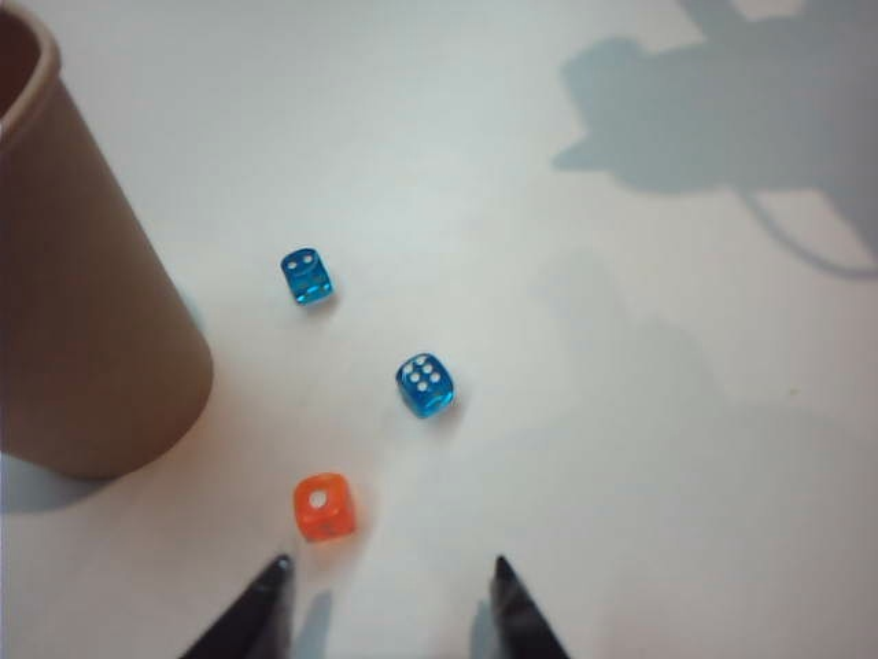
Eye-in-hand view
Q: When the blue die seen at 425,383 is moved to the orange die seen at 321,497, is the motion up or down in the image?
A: down
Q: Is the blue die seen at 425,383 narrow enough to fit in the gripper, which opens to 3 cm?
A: Yes
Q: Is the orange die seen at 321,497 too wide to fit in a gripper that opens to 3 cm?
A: No
